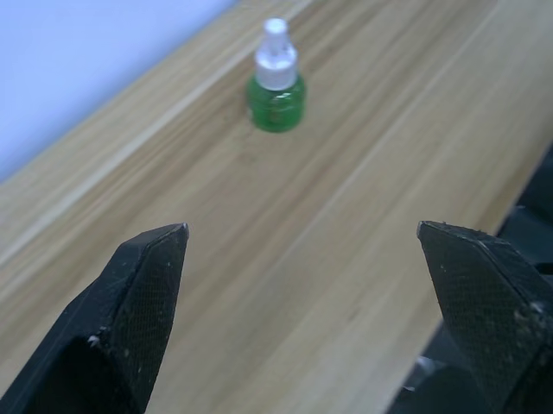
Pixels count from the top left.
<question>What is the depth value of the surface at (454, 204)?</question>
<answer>Around 24.6 centimeters</answer>
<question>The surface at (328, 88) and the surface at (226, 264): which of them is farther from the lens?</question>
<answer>The surface at (328, 88)</answer>
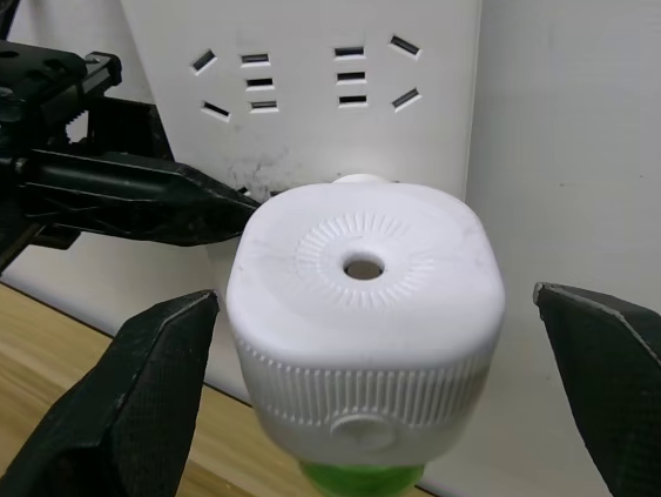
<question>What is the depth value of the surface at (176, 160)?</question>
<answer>Around 14.3 centimeters</answer>
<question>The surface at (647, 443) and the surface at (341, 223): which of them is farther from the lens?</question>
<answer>The surface at (341, 223)</answer>
